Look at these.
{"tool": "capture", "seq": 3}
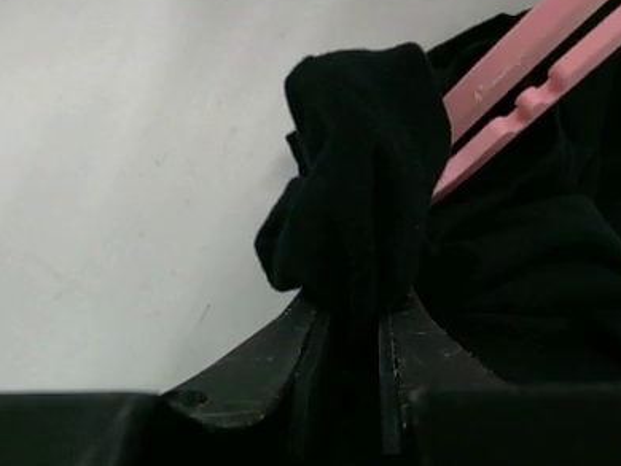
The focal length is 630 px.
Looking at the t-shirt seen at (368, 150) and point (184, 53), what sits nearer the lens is the t-shirt seen at (368, 150).
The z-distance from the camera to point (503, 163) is 11.4 in.
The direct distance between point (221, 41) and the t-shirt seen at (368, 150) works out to 12.1 in.
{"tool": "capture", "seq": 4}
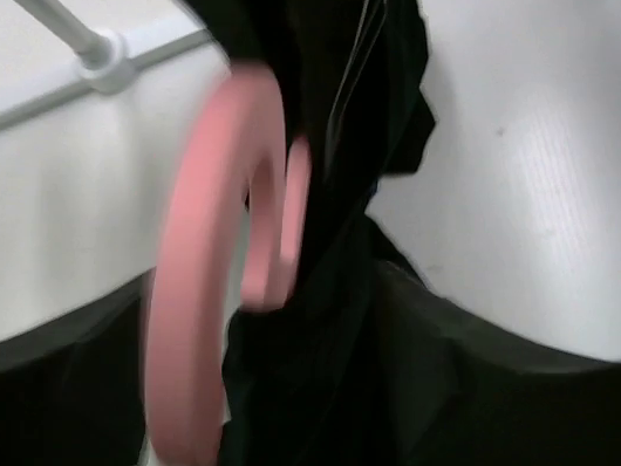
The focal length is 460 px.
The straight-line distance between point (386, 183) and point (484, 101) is 4.0 in.
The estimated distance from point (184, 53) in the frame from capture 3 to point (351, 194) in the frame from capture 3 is 12.6 in.
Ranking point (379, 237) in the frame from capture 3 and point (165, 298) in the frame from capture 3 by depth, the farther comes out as point (165, 298) in the frame from capture 3.
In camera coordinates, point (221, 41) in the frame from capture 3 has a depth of 15.8 in.
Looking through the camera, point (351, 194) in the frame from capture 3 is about 4.7 in away.
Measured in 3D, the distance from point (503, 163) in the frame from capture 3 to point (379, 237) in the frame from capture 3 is 7.3 in.
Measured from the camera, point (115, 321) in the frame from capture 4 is 3.8 in away.
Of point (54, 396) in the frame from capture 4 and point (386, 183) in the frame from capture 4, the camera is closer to point (54, 396) in the frame from capture 4.
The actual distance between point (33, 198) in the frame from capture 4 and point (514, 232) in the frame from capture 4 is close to 17.2 in.
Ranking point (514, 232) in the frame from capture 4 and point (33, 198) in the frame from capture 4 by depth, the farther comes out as point (33, 198) in the frame from capture 4.
